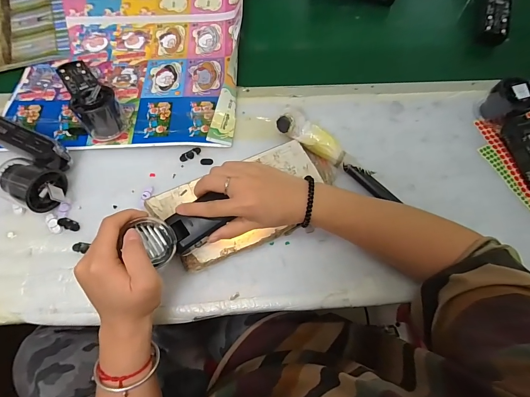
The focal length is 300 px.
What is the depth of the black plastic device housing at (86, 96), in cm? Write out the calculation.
Edges: (77, 60), (106, 140)
Actual size ≈ 12.3 cm
Size in the image = √((106 - 77)² + (140 - 60)²) = 85 px
Distance from the camera = focal length · actual size / size in the image = 300 · 12.3 / 85 = 43.4 cm
